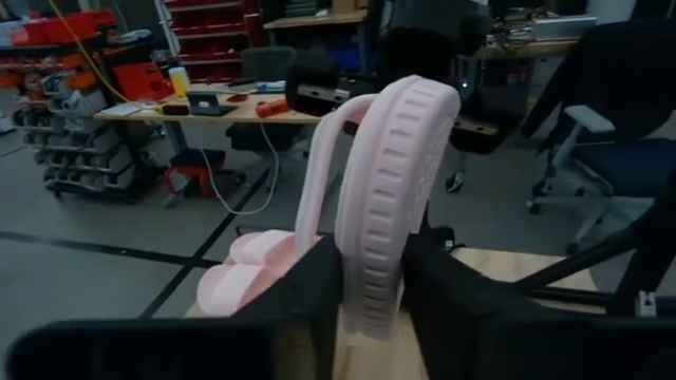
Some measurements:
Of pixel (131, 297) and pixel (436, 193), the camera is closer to pixel (131, 297).
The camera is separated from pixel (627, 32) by 1.70 m.
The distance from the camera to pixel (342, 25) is 4.43 m.
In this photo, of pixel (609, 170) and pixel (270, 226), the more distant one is pixel (270, 226).
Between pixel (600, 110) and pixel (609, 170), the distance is 0.37 m.
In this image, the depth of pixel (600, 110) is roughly 1.82 m.
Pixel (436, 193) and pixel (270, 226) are 1.27 m apart.
